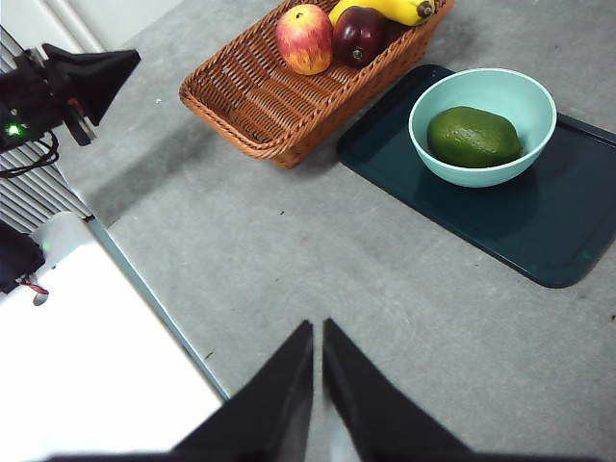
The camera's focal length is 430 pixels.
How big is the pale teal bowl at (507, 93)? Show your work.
Real span ≈ 11.8 cm
Edges: (420, 157), (548, 93)
Span in pixels = sqrt((548 - 420)^2 + (157 - 93)^2) = 143 px
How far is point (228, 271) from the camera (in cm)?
43.6
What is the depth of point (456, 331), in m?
0.349
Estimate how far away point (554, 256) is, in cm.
35.5
